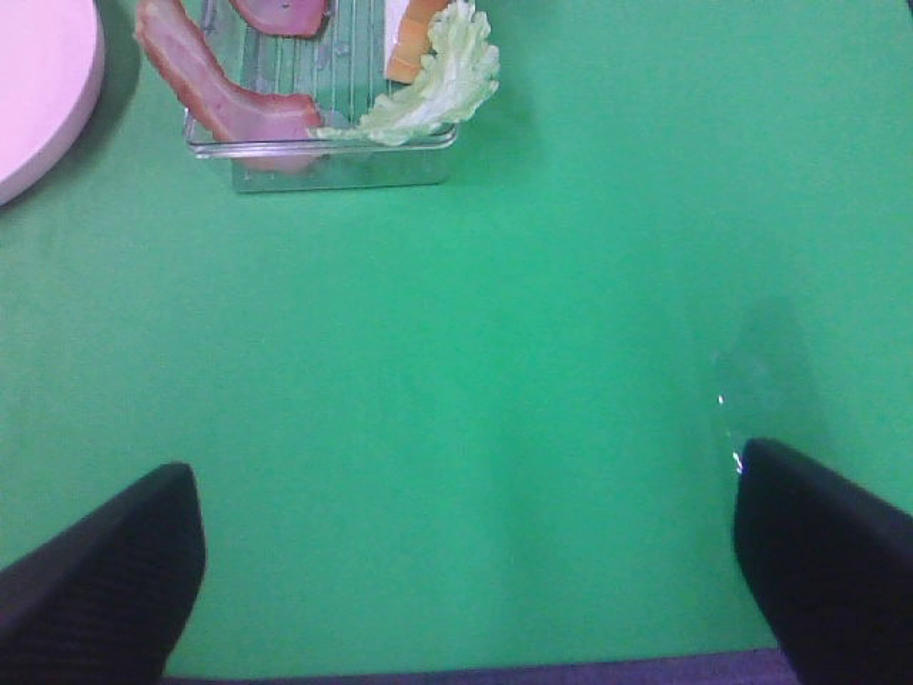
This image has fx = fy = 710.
Compared with the jaws, the round pink plate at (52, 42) is off to the left.
Aligning the claw with the bacon at (290, 24) in the gripper's frame takes 8.9 centimeters left and 8.1 centimeters up.
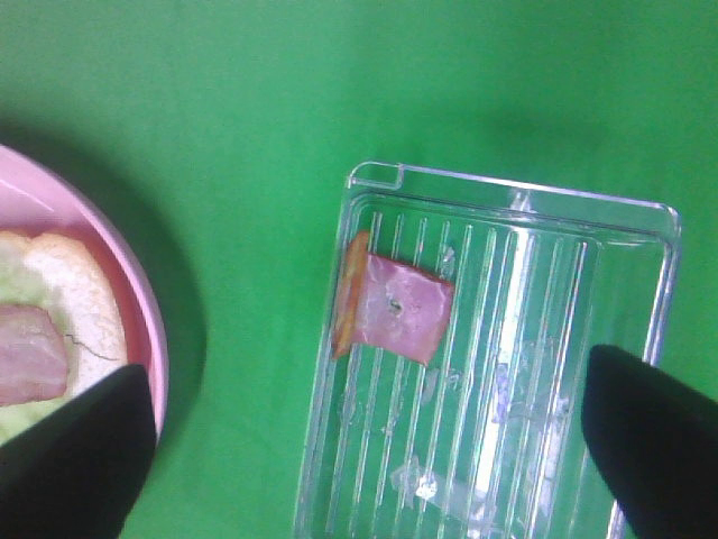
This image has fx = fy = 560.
Compared with the jaws, the round pink plate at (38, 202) is off to the left.
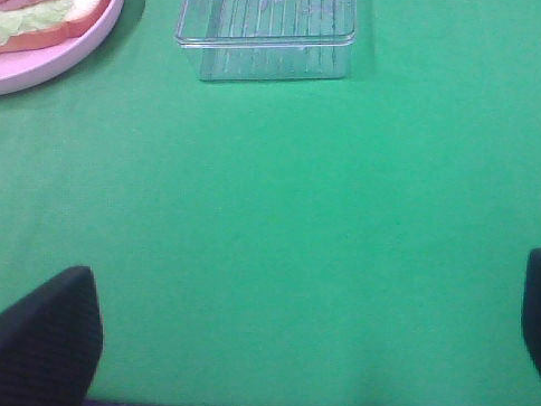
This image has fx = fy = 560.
Compared with the jaws, the plate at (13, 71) is off to the left.
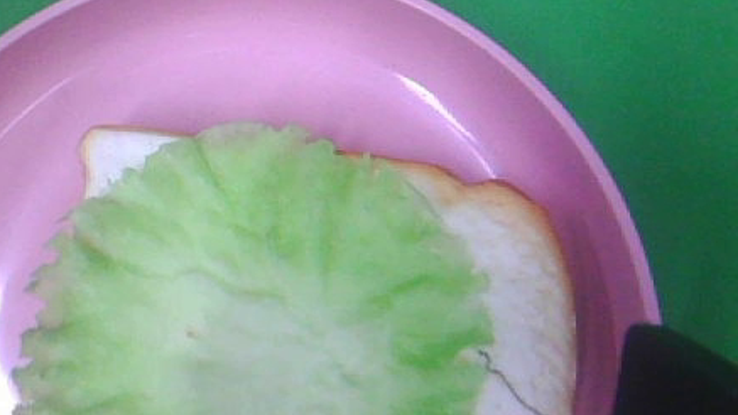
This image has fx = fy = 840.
Compared with the jaws, the plate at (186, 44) is off to the left.
